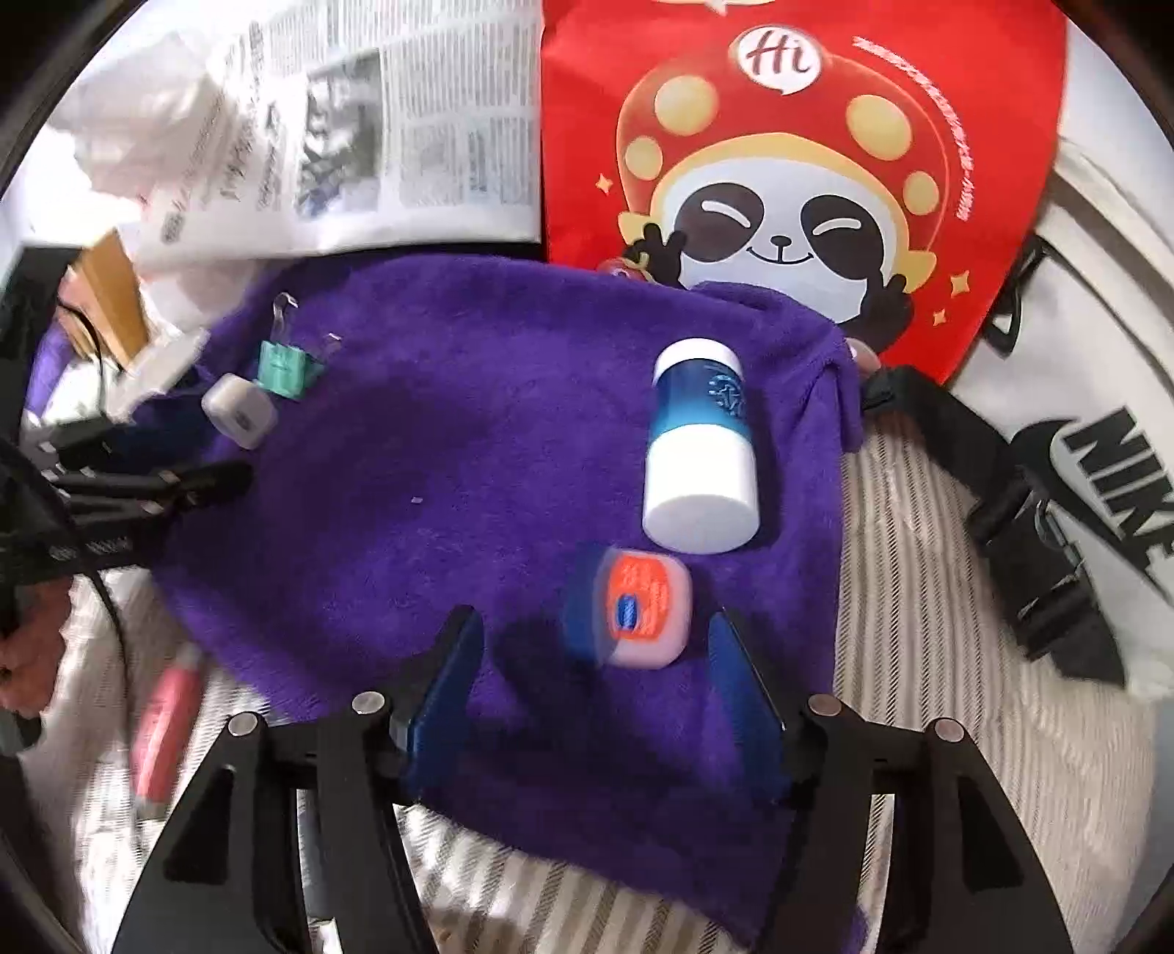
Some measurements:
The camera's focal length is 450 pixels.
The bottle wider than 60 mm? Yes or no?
No
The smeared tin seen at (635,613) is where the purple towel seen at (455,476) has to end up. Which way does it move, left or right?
Right
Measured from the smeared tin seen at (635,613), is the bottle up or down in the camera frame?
Up
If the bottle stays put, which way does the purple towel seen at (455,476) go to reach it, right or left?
Right
